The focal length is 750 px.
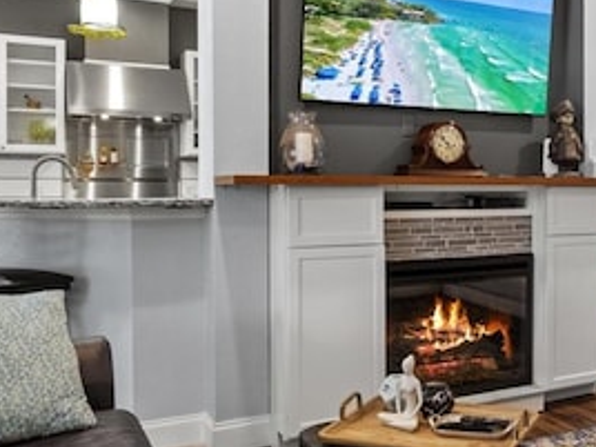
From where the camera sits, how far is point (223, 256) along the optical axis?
3366mm

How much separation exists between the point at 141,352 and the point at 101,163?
3723 millimetres

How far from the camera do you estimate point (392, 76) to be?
12.4 ft

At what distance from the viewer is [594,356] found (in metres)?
3.85

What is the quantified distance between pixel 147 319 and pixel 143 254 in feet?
0.92

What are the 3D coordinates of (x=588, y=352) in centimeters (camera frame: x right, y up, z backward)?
(155, -70, -384)

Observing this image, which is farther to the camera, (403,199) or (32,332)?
(403,199)

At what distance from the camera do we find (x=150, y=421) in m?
3.46

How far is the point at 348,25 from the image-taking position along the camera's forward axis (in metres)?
3.68

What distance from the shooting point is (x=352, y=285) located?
337 cm

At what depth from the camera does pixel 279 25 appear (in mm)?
3623

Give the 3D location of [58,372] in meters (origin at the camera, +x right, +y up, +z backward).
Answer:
(-0.64, -0.41, -2.27)

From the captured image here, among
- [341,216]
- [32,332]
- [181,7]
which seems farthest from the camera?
[181,7]

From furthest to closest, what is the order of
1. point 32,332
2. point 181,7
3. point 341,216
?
point 181,7, point 341,216, point 32,332

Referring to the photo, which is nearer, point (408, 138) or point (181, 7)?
point (408, 138)

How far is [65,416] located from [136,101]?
465 cm

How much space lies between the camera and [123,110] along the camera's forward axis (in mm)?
6533

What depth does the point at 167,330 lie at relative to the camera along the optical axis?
347cm

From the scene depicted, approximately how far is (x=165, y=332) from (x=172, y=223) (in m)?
0.48

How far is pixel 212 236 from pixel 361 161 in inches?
34.8

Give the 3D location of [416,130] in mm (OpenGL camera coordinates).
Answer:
(627, 490, -3891)

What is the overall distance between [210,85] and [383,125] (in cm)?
95
